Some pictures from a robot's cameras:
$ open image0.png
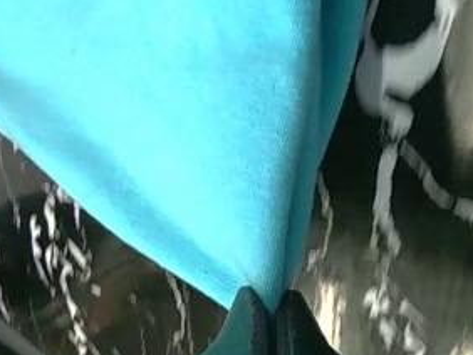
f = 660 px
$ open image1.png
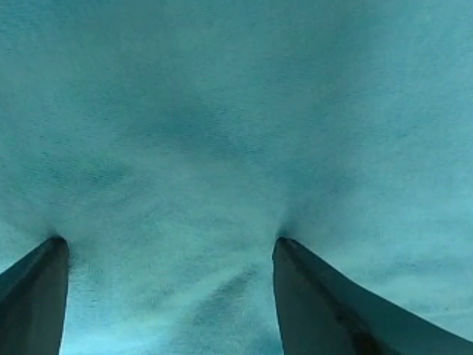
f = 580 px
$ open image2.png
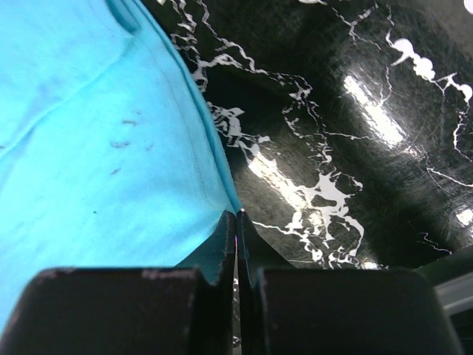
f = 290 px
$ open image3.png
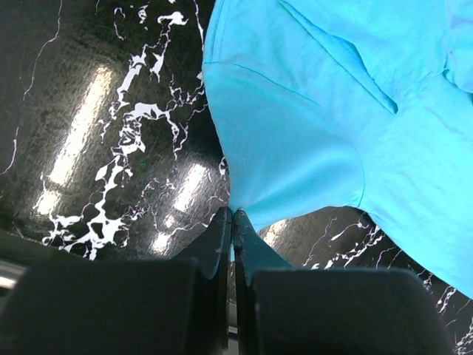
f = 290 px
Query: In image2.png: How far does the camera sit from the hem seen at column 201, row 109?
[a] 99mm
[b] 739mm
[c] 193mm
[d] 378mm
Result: [c]
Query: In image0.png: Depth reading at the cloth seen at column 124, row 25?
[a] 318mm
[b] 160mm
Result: [b]
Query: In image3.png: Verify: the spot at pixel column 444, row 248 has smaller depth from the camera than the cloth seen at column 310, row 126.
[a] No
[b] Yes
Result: [a]
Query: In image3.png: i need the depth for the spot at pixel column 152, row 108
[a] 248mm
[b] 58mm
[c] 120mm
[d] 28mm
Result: [a]
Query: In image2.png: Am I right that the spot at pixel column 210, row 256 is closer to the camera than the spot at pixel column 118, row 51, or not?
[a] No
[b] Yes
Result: [b]
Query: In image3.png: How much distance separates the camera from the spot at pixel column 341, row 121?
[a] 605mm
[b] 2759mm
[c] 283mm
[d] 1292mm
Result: [c]
